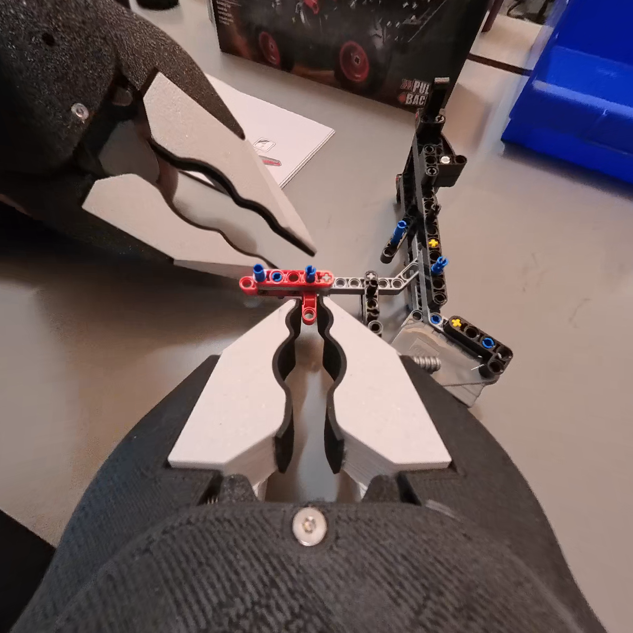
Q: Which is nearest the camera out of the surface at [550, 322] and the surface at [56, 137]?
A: the surface at [56, 137]
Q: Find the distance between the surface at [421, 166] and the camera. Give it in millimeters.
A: roughly 169 millimeters
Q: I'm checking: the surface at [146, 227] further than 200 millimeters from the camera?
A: no
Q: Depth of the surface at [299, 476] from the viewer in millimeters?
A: roughly 142 millimeters
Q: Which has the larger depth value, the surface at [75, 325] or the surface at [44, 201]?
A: the surface at [75, 325]
